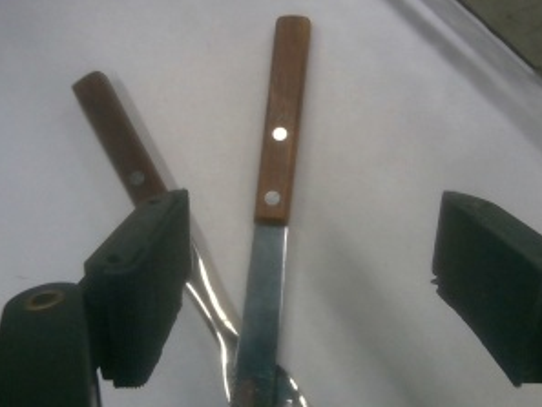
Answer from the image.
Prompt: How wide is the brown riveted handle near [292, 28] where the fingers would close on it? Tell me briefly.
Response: The estimated width of the brown riveted handle near [292, 28] is 1.3 centimetres.

